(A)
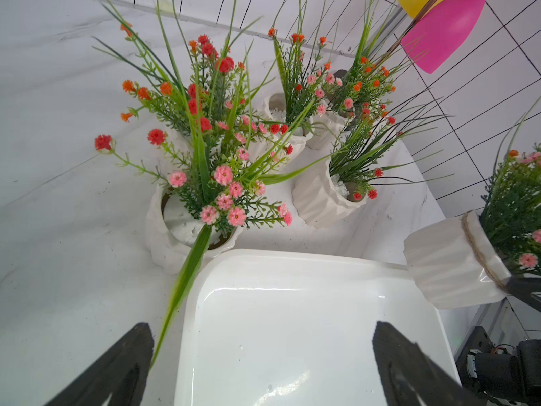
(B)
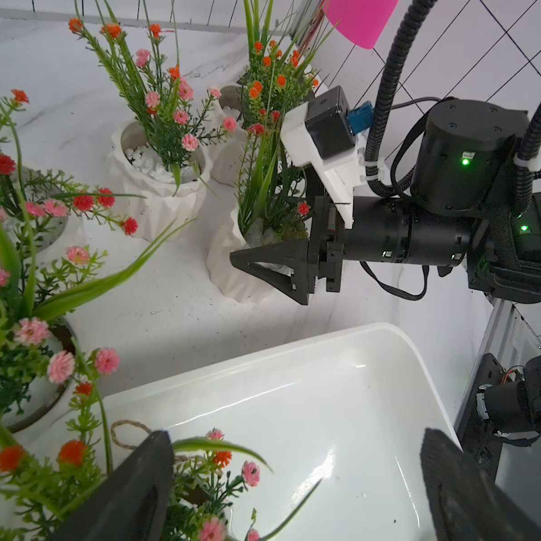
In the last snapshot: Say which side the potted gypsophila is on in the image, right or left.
Left
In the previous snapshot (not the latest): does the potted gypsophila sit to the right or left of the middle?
Right
